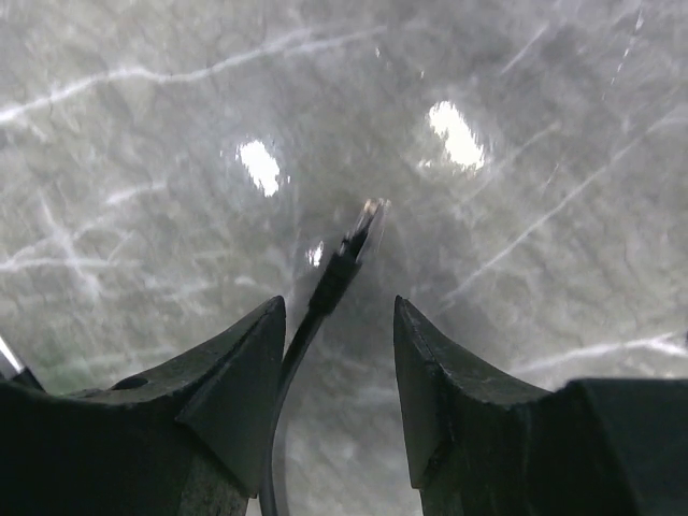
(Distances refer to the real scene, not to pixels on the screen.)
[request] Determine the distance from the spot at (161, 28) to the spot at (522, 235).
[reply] 5.9 inches
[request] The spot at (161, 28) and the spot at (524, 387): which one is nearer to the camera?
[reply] the spot at (524, 387)
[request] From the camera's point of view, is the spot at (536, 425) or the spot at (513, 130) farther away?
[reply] the spot at (513, 130)
